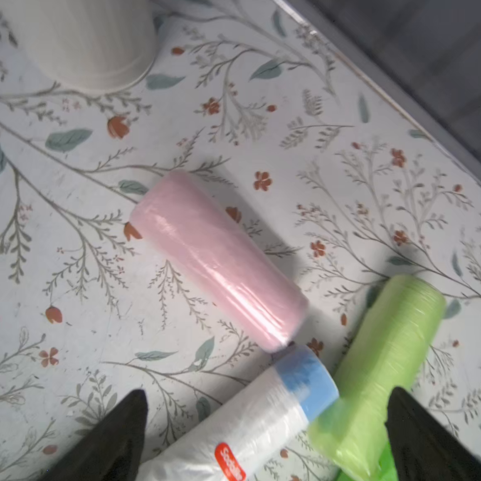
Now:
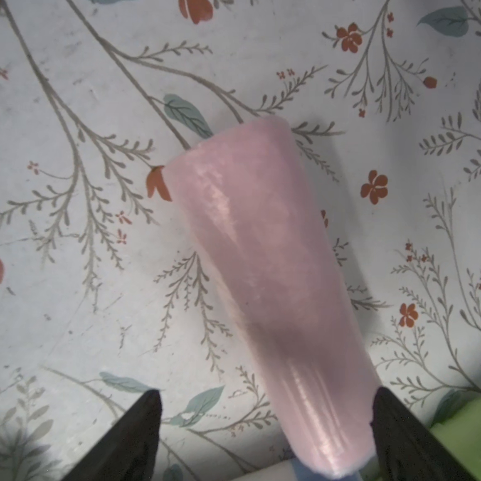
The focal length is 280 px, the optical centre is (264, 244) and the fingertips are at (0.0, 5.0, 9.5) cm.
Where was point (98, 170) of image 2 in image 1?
[95, 237]
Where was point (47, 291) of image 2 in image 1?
[89, 316]
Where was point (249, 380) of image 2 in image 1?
[228, 326]
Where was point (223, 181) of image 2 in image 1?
[158, 211]
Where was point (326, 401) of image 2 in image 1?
[259, 302]
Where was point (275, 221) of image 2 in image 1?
[192, 218]
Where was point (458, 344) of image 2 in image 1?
[362, 254]
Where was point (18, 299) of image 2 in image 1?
[74, 327]
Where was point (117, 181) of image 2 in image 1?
[107, 239]
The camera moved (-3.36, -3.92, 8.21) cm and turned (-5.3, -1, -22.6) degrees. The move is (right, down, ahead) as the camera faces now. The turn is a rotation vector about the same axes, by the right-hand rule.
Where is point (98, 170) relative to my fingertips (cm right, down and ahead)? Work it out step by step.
In image 1: (95, 237)
Lens distortion: small, but non-square pixels can throw off triangulation
Depth by eye ≈ 11.7 cm
Right of the camera ≈ -7.0 cm
Down from the camera ≈ -2.9 cm
From the fingertips = (right, down, depth) − fingertips = (-7.0, -2.9, 11.7) − (0.0, 5.0, 9.5) = (-7.0, -7.9, 2.2) cm
Between the fingers? no
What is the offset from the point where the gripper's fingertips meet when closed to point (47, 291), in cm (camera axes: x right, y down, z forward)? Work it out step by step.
In image 1: (89, 316)
Lens distortion: small
Without the rotation = (89, 316) rotated by (5.3, 1, 22.6) degrees = (88, 219)
Shift in y = 219 − 291 = -72 px
Pixels from centre = 219 − 244 = -25 px
Depth = (focal length × move down − pixels from centre × move ahead) ÷ shift = (280 × (-3.92) − (-25) × 8.21) ÷ (-72) = (-1097.6 − (-205.25)) ÷ (-72) = -892.35 ÷ (-72) = 12.4 cm
Right of the camera = (x − centre x) × depth ÷ focal length = (47 − 264) × 12.4 ÷ 280 = -9.6 cm
Down from the camera = (y − centre y) × depth ÷ focal length = (291 − 244) × 12.4 ÷ 280 = 2.1 cm
From the fingertips = (right, down, depth) − fingertips = (-9.6, 2.1, 12.4) − (0.0, 5.0, 9.5) = (-9.6, -2.9, 2.9) cm
Between the fingers? no
